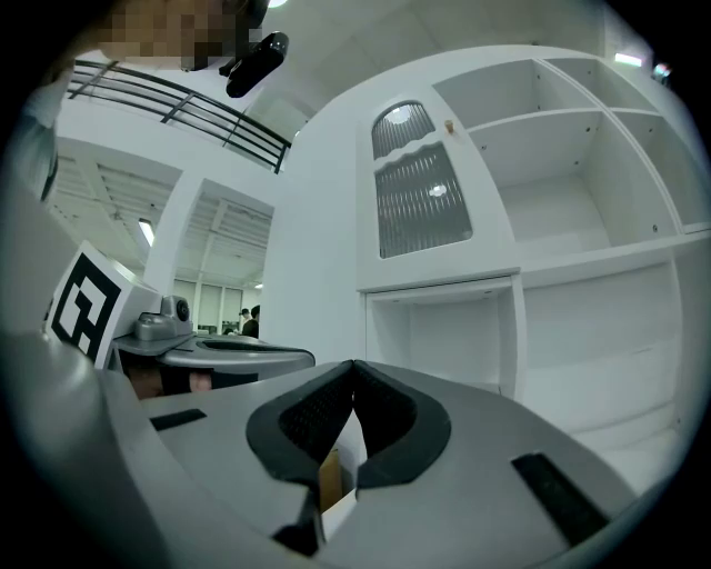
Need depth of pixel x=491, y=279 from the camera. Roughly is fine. 21cm.
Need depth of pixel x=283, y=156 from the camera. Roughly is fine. 188cm.
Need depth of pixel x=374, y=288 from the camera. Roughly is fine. 33cm.
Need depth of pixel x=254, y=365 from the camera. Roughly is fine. 9cm.
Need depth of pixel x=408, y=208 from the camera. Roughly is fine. 32cm.
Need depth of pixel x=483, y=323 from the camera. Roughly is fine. 34cm.
